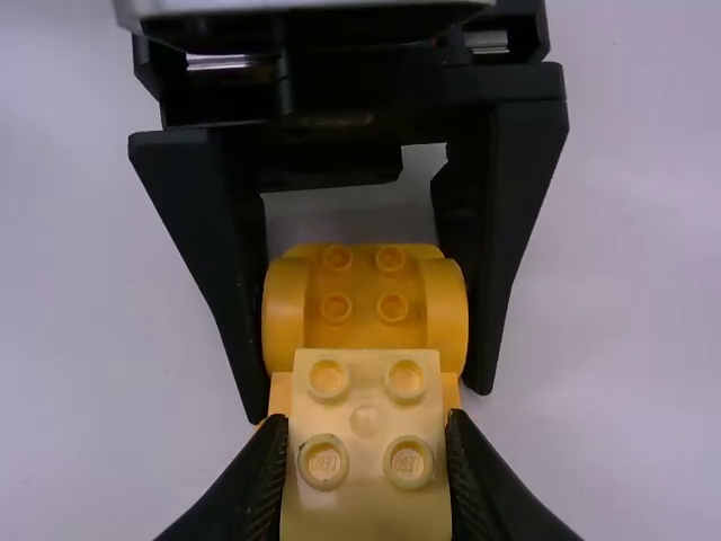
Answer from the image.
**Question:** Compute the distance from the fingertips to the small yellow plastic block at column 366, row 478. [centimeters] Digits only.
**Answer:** 1.1

